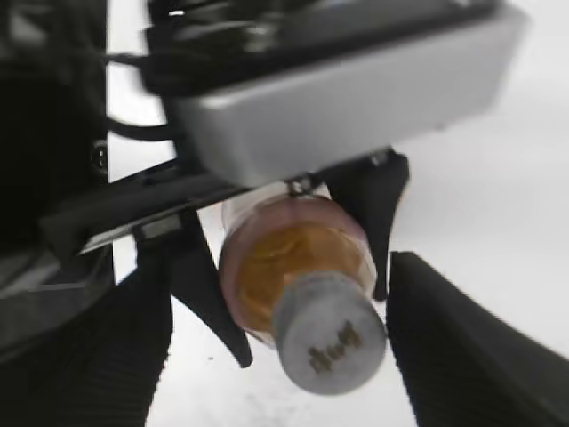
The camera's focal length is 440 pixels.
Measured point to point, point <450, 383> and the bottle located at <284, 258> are 6.8 cm apart.
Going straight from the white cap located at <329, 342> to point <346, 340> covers 0.4 cm.
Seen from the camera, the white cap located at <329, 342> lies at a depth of 10.8 cm.
